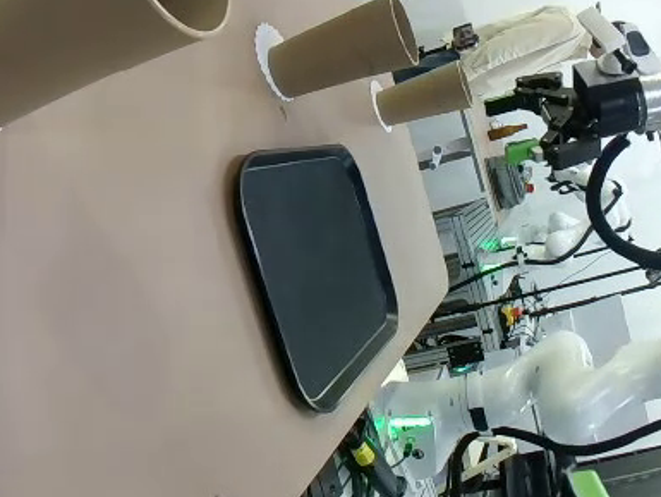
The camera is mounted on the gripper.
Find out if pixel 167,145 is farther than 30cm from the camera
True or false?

true

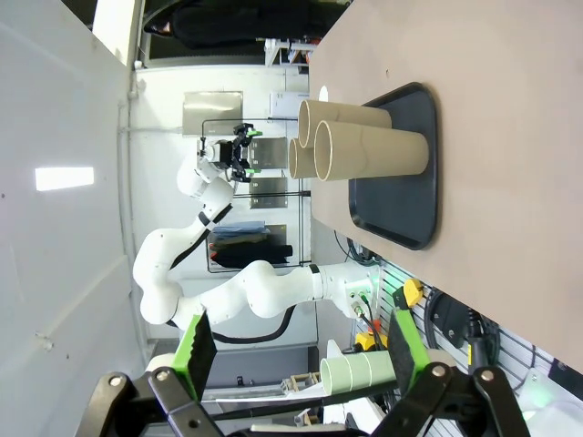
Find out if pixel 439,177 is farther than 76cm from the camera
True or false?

false

